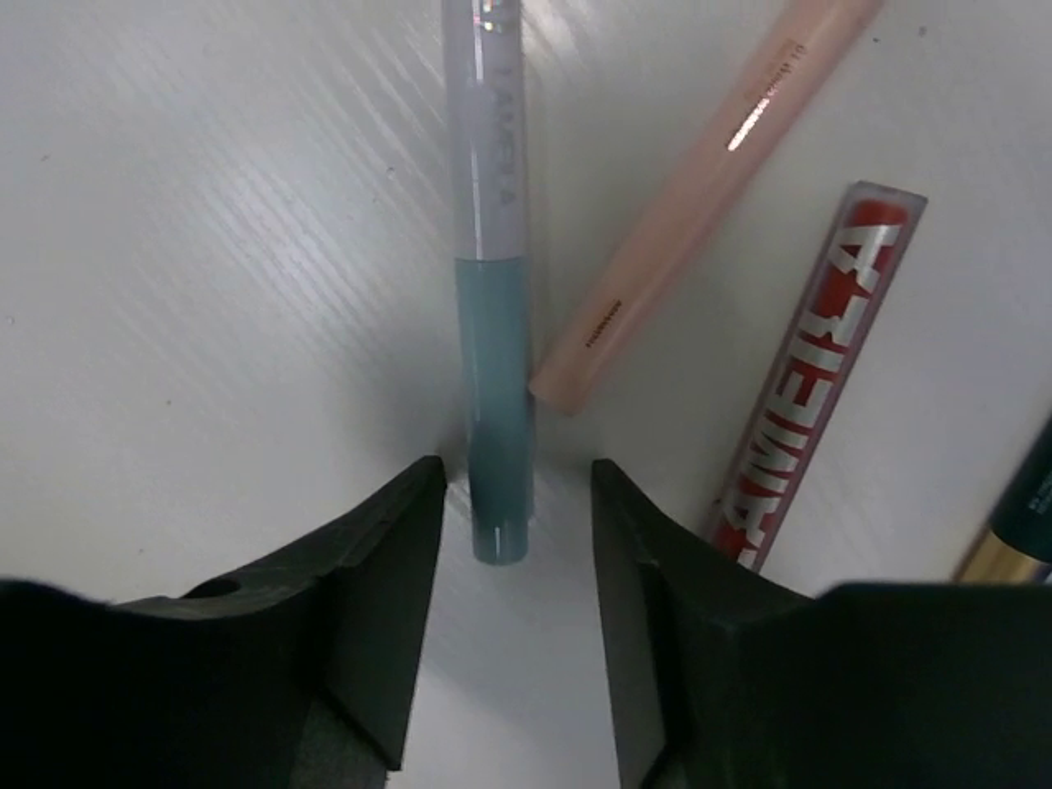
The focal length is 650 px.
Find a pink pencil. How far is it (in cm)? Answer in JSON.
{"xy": [816, 32], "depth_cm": 11.2}
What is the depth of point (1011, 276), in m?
0.129
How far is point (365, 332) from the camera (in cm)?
13.8
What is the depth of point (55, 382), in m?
0.145
